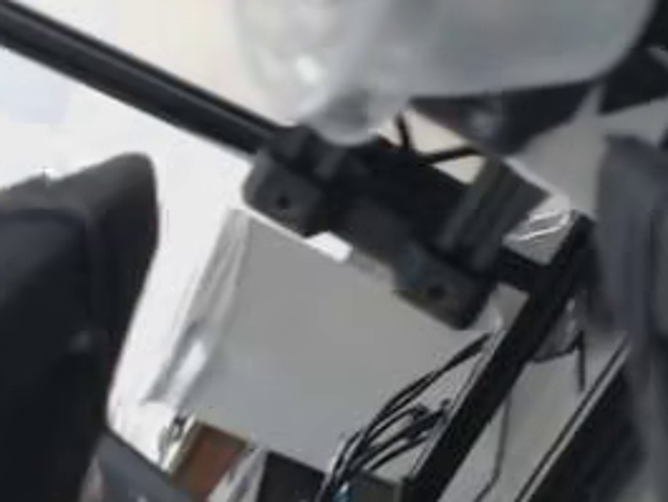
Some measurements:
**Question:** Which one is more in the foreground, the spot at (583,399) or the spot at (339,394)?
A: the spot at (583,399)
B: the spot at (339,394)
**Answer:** A

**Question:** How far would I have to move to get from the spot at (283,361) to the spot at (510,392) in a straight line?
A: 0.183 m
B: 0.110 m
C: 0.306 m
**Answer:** C

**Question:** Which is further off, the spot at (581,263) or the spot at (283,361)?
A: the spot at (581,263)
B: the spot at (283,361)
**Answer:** B

